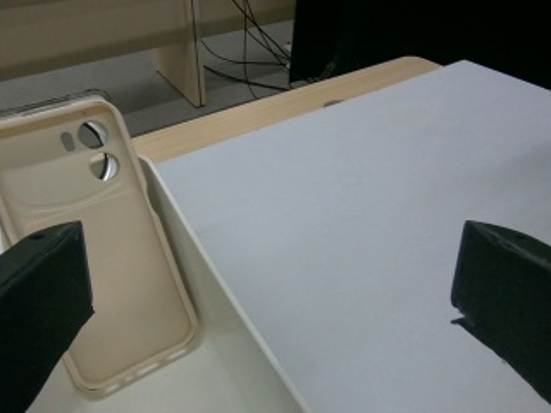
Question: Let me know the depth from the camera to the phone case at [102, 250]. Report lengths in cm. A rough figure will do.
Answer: The depth is 23 cm.

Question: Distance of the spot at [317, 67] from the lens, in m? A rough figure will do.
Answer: That's 1.63 m.

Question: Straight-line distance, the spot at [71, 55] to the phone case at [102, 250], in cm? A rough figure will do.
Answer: 154 cm

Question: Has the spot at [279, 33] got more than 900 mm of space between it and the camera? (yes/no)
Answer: Yes

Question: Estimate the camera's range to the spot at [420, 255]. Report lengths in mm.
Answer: Approximately 324 mm.

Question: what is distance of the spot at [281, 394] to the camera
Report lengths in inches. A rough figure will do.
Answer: That's 6 in.

